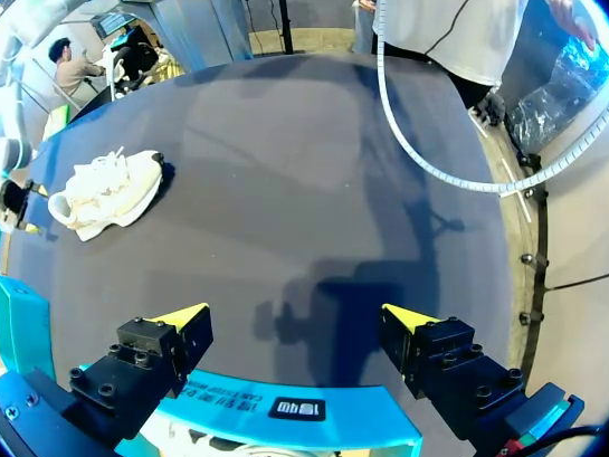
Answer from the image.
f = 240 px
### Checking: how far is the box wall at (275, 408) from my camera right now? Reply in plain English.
Roughly 7.7 in from the viewpoint.

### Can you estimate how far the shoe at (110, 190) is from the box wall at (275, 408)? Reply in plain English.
About 15.5 in, straight-line.

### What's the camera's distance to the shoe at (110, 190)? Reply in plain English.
It's roughly 11.4 in from the lens.

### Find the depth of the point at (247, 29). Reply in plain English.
Somewhere near 28.9 in.

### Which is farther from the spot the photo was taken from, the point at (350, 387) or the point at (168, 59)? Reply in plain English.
The point at (168, 59) is further away.

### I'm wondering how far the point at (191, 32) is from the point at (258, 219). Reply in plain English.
roughly 30.3 in

